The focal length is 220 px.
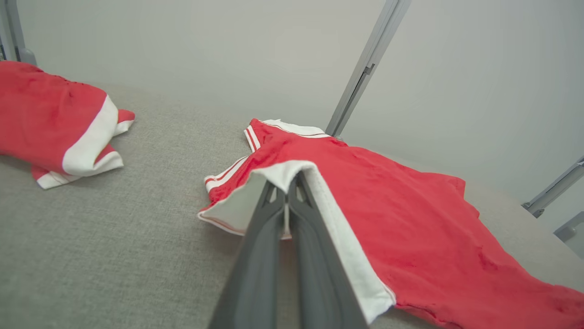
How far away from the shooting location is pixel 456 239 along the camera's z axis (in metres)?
0.295

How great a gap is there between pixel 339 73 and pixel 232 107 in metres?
0.357

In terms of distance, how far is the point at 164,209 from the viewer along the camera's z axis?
0.683ft

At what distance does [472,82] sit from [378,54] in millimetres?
345

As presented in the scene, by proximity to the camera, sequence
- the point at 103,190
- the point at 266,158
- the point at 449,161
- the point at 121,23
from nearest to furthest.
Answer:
the point at 103,190, the point at 266,158, the point at 121,23, the point at 449,161

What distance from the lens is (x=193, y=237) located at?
196 mm

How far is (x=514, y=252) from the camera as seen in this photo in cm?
34.4

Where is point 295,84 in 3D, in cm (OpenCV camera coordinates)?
(1.5, -22.8, 69.9)

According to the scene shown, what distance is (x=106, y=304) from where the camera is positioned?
14.3 centimetres

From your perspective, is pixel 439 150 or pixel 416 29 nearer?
pixel 416 29

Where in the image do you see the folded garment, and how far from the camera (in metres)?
(54, 120), 0.217 metres

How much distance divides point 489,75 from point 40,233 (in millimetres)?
1047

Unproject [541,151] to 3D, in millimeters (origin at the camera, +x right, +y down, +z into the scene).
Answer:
(1034, -24, 872)

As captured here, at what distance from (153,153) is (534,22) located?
1.027 m

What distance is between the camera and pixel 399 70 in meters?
0.692

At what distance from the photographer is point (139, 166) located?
0.793ft

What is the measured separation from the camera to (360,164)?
1.279 ft

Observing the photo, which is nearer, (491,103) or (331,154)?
(331,154)
